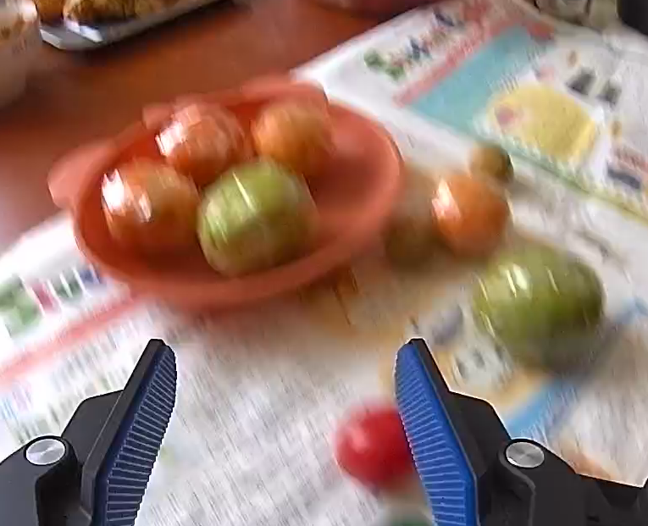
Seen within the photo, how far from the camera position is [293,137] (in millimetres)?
241

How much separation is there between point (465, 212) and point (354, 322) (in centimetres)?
6.7

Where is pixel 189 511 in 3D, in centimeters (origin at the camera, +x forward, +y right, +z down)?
(15.7, -4.3, 8.4)

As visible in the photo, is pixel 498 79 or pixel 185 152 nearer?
pixel 185 152

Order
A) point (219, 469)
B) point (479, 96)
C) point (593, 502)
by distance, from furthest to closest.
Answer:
point (479, 96)
point (219, 469)
point (593, 502)

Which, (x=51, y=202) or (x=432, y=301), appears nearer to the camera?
(x=432, y=301)

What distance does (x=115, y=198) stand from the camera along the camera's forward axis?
0.21 m

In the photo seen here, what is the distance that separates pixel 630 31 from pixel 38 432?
0.60 m

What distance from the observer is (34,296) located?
21.0 centimetres

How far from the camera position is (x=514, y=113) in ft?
1.06

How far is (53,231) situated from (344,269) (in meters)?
0.15

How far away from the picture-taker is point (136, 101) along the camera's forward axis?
334mm

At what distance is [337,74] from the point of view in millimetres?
343

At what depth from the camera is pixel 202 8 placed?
44.7 cm

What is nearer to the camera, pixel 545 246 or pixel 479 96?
pixel 545 246

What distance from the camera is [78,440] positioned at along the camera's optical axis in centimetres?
8.0

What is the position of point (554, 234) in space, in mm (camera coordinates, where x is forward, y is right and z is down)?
(249, 118, -13)

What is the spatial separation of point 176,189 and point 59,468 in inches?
6.36

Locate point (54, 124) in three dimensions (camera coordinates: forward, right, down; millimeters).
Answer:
(317, -185, -95)

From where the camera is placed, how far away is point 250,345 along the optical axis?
0.20 metres

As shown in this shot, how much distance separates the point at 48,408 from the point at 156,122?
15.9 centimetres

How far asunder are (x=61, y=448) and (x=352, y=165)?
21.3cm

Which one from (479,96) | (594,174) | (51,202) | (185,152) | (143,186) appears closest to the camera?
(143,186)
